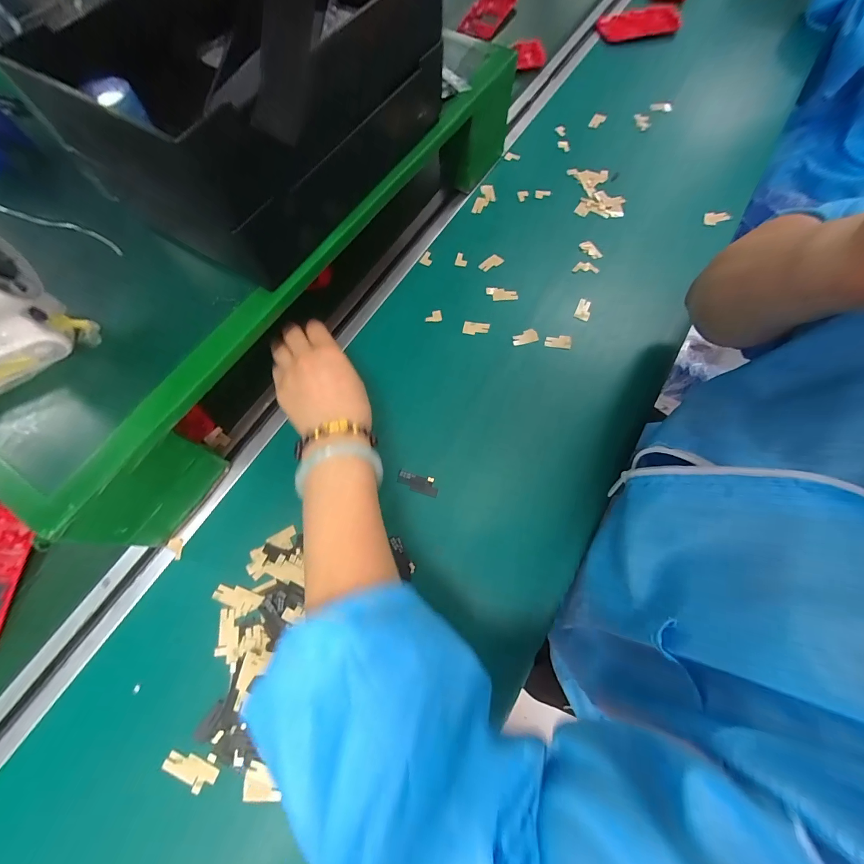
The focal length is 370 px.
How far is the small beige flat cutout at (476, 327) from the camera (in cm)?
40.5
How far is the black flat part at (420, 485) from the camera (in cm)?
34.6
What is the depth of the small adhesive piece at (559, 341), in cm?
39.7
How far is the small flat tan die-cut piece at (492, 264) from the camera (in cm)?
43.6
